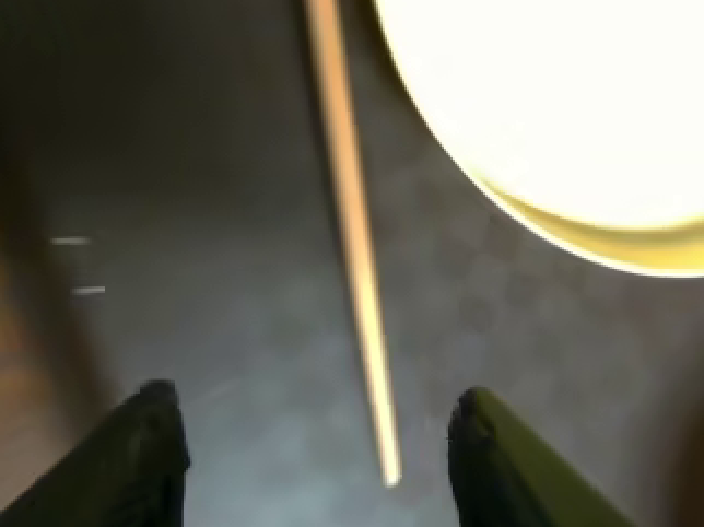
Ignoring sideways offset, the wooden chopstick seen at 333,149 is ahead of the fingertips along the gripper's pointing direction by 4.5 in.
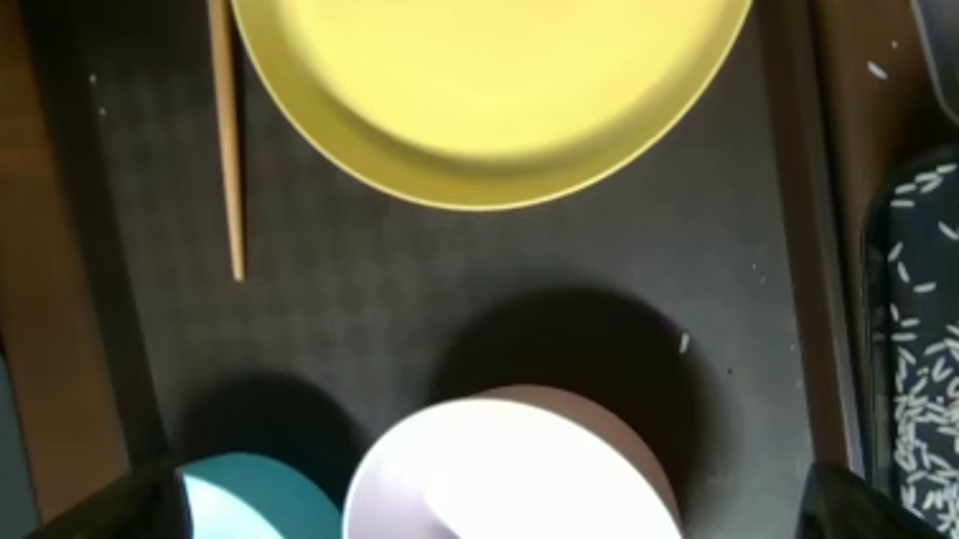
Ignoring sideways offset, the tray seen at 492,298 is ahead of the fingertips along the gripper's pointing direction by 7.5 in.
